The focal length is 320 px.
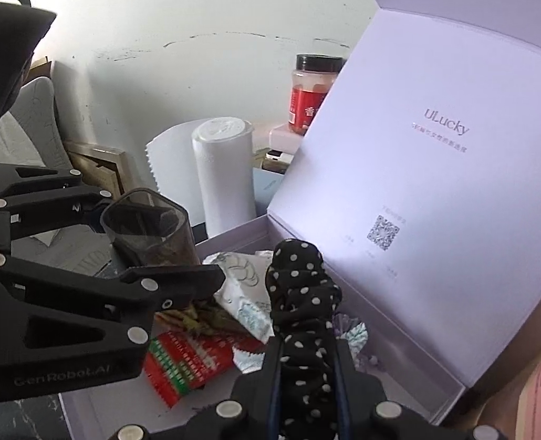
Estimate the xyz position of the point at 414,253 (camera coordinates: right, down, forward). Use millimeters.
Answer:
(95, 20, 197)

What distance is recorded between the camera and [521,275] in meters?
0.144

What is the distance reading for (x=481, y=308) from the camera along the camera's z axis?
159mm

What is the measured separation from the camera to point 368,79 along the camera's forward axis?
24.2 cm

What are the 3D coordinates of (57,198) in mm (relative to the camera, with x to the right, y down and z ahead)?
(-106, -14, 136)

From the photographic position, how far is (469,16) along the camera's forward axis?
171mm

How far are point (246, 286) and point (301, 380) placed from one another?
101 millimetres

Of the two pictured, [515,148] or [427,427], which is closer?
[427,427]

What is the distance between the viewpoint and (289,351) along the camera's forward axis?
104mm

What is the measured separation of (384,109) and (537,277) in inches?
6.38

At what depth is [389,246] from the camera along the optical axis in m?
0.212

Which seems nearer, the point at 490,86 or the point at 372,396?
the point at 372,396

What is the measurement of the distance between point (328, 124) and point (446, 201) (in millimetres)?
123

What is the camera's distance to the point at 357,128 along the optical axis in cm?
24.4

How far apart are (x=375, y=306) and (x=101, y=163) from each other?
0.932 m

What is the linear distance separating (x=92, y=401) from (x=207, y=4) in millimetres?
571

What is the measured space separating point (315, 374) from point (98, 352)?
70 mm

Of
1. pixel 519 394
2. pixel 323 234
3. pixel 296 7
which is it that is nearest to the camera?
pixel 519 394

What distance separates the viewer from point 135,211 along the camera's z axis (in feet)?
0.518

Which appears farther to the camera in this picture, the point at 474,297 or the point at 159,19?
the point at 159,19

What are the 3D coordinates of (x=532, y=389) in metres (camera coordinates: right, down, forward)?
(0.133, 0.083, 0.107)

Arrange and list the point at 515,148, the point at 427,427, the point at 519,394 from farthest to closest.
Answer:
the point at 515,148
the point at 519,394
the point at 427,427

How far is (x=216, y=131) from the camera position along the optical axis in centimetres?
28.8
